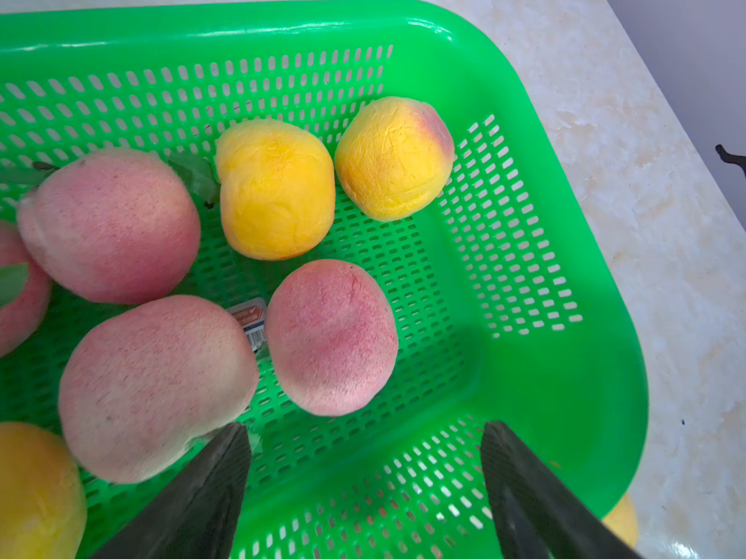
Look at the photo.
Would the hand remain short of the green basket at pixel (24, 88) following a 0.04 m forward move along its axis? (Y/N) Y.
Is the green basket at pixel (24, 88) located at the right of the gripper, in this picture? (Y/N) N.
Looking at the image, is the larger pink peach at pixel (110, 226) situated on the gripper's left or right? Left.
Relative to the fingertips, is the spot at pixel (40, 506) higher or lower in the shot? Lower.
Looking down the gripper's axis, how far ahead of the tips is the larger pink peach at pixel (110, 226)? 6.7 cm.
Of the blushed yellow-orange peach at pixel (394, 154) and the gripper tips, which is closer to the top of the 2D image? The blushed yellow-orange peach at pixel (394, 154).
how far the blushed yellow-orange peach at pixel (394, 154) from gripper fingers 14.2 cm.
